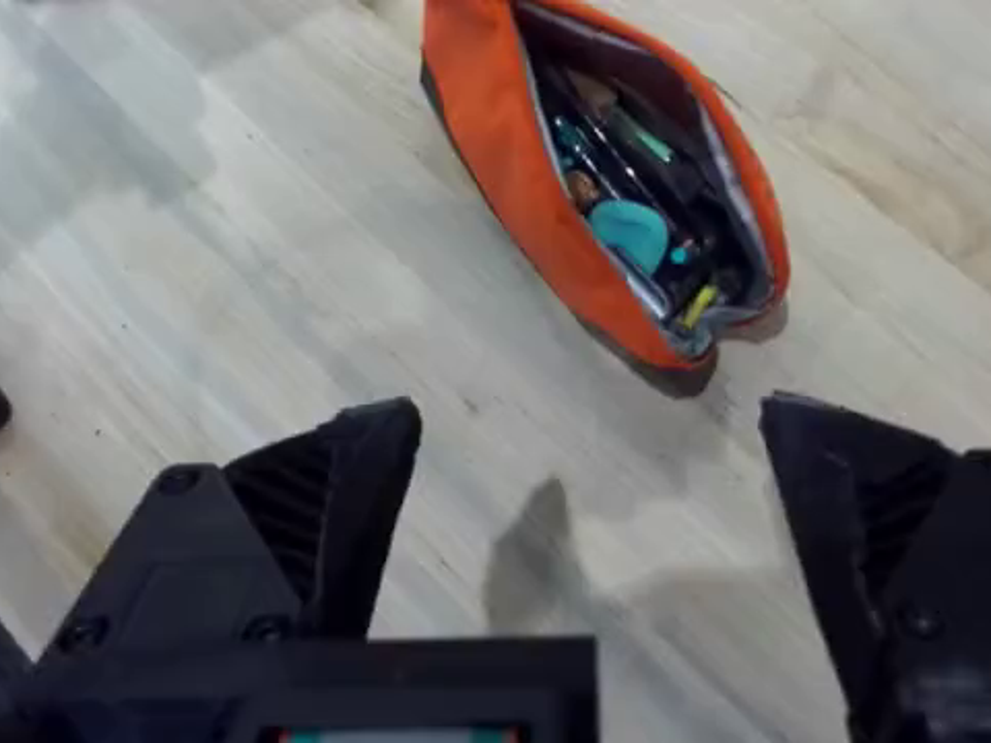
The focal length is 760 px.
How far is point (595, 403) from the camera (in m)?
0.371
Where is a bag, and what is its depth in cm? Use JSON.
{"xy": [605, 153], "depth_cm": 36.1}
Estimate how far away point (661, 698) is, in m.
0.341
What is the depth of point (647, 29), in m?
0.410
